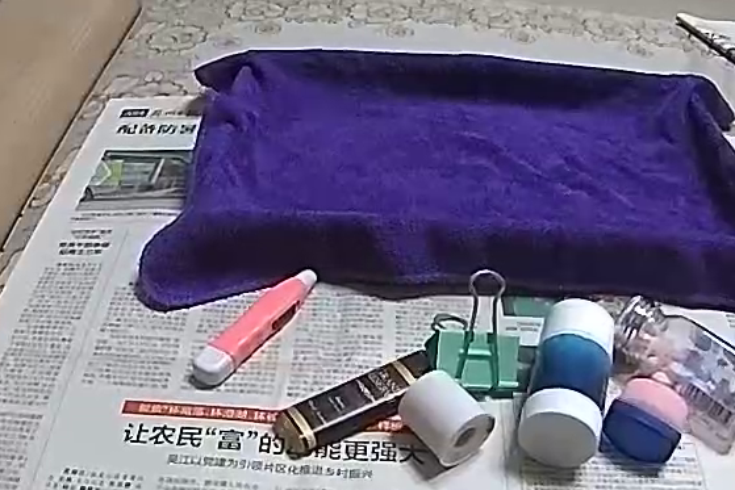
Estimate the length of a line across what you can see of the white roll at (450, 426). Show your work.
Actual span ~ 4.1 cm
Edge pixels: (410, 386), (477, 453)
Apparent span = sqrt((477 - 410)**2 + (453 - 386)**2) = 95 px
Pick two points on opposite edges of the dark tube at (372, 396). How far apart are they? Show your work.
Actual span ~ 7.7 cm
Edge pixels: (278, 440), (430, 371)
Apparent span = sqrt((430 - 278)**2 + (440 - 371)**2) = 167 px
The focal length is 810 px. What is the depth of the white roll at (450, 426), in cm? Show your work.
Depth = focal length * actual span / apparent span = 810 * 4.1 / 95 = 35.0 cm
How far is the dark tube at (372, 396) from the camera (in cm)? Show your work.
Depth = focal length * actual span / apparent span = 810 * 7.7 / 167 = 37.3 cm
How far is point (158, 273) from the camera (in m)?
0.418
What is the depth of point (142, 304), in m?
0.417
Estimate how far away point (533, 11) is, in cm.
70.9
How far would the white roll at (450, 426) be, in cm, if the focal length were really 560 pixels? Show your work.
Depth = focal length * actual span / apparent span = 560 * 4.1 / 95 = 24.2 cm
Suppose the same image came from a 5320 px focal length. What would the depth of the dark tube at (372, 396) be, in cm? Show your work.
Depth = focal length * actual span / apparent span = 5320 * 7.7 / 167 = 245.3 cm
